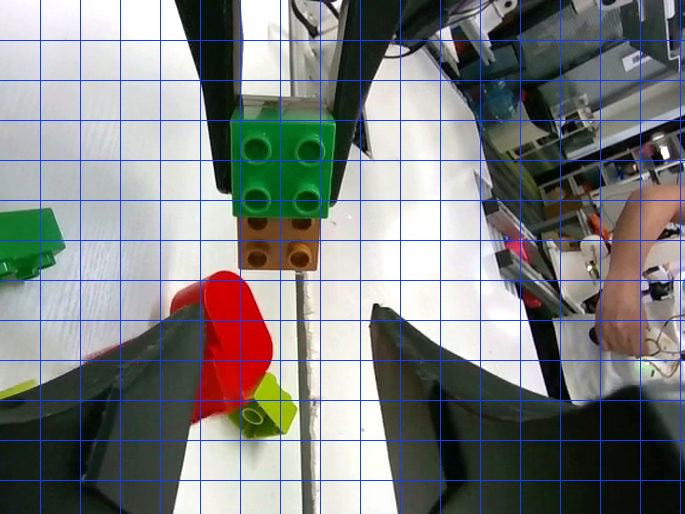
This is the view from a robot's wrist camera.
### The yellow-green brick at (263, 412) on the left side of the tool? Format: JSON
{"estimate": true}

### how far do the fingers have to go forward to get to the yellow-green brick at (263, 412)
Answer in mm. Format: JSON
{"estimate_mm": 22}

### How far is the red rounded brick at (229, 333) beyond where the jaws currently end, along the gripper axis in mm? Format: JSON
{"estimate_mm": 52}

